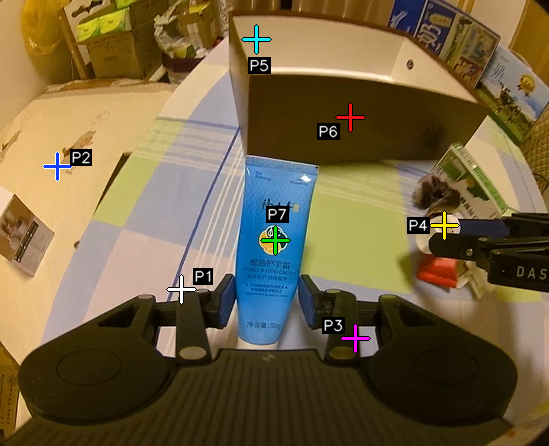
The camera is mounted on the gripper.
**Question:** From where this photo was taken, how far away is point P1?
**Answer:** 20.5 centimetres.

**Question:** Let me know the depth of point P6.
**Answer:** 23.4 centimetres.

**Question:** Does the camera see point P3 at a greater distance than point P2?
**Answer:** No.

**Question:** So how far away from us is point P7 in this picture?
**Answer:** 14.2 centimetres.

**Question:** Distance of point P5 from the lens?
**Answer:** 35.2 centimetres.

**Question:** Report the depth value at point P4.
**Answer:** 17.4 centimetres.

